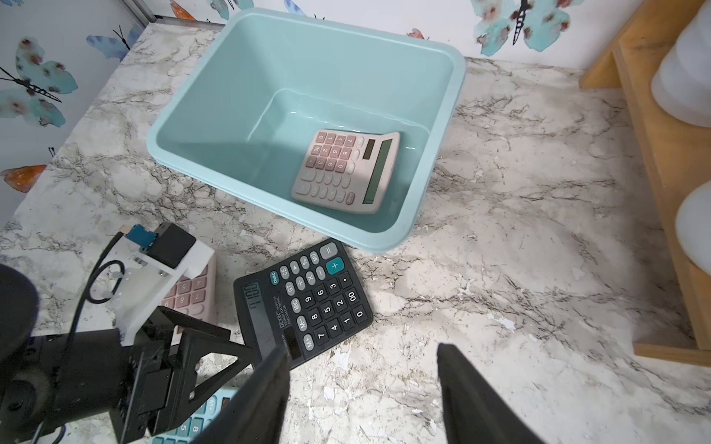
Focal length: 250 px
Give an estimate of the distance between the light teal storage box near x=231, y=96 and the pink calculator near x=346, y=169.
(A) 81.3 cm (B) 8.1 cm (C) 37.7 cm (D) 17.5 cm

D

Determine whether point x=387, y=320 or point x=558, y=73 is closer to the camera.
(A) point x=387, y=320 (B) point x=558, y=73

A

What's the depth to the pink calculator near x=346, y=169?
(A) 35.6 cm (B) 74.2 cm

A

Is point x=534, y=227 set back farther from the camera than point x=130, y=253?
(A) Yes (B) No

A

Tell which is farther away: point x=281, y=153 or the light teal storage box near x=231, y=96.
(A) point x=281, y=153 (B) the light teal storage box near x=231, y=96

A

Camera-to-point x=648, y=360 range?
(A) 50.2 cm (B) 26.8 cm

B

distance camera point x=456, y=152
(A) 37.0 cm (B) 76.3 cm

A

